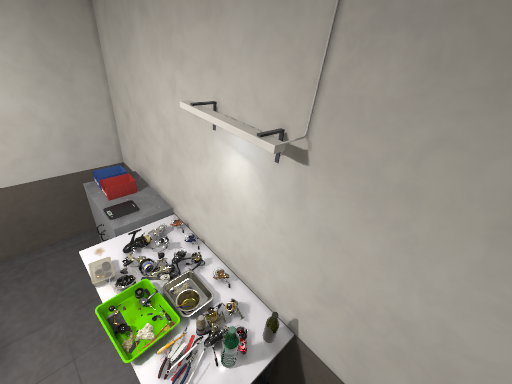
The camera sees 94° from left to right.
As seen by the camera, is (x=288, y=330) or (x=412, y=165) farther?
(x=288, y=330)

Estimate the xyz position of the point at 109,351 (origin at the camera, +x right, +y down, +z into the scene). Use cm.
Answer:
(-108.0, 117.6, 176.5)

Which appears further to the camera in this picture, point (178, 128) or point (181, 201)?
point (181, 201)

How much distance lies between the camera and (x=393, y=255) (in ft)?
2.534

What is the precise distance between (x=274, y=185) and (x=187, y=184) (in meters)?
0.839

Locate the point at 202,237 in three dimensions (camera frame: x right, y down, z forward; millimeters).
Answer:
(-397, 338, 1778)

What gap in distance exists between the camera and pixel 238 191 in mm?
1274

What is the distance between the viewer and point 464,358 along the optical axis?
2.340ft

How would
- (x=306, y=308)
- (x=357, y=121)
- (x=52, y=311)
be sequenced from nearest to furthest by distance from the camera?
(x=357, y=121) < (x=306, y=308) < (x=52, y=311)

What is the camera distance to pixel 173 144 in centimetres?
165.0

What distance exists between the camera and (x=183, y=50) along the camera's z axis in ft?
4.065

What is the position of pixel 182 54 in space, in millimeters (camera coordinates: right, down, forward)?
(-386, -721, 1256)

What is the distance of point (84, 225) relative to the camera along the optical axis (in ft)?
8.741

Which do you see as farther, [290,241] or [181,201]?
[181,201]

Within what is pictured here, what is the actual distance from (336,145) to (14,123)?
2490mm

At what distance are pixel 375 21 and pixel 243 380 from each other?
1426 mm

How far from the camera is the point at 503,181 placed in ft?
1.763

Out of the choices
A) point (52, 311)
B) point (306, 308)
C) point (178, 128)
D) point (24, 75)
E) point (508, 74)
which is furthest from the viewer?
point (52, 311)

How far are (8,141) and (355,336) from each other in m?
2.777

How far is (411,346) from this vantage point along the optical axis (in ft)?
2.710

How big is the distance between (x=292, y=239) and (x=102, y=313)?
3.495 ft

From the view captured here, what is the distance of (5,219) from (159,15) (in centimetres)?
226.4

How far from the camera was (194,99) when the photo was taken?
130.4 cm
